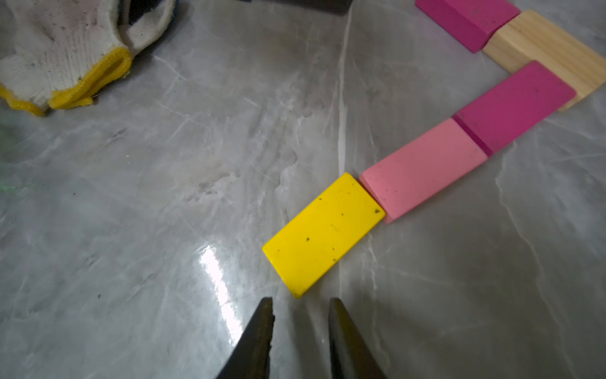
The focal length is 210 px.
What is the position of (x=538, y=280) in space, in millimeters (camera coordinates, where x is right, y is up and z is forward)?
(119, -43, 106)

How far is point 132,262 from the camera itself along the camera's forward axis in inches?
5.15

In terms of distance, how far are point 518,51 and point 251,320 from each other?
201mm

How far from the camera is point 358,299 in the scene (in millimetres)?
113

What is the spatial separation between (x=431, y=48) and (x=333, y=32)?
7.3 cm

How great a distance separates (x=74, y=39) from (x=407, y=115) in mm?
262

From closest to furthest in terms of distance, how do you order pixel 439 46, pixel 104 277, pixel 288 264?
1. pixel 288 264
2. pixel 104 277
3. pixel 439 46

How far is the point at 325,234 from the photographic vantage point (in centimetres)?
11.0

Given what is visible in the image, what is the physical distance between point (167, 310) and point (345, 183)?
0.396ft

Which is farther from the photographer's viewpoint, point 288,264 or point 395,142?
point 395,142

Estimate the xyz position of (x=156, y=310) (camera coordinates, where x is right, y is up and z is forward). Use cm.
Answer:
(-8.3, -6.5, 12.1)

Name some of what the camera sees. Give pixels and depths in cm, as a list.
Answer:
- soiled work glove (65,49): 16.8 cm

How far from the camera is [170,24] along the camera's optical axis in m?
0.189

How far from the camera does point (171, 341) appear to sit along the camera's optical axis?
116 millimetres

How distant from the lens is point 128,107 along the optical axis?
0.546 feet

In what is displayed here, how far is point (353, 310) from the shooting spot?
0.111m

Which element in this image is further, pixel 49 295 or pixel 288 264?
pixel 49 295

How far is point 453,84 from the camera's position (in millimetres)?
142
